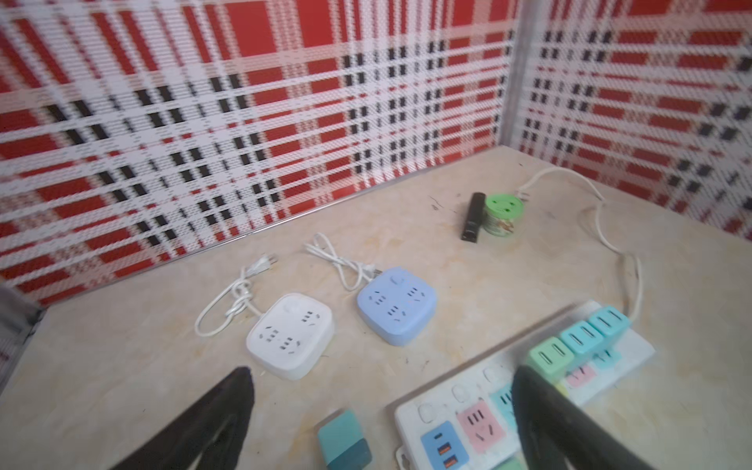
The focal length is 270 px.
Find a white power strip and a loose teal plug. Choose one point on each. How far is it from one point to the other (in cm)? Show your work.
White power strip: at (411, 425), depth ≈ 26.6 cm
Loose teal plug: at (344, 441), depth ≈ 26.4 cm
Offset in the image plane ≈ 6.9 cm
Depth offset = 26.6 - 26.4 = 0.2 cm
Distance = √(offset in the image plane² + depth offset²) = √(6.9² + 0.2²) = 6.9 cm
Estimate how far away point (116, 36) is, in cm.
38.8
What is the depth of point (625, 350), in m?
0.304
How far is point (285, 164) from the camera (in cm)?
61.2
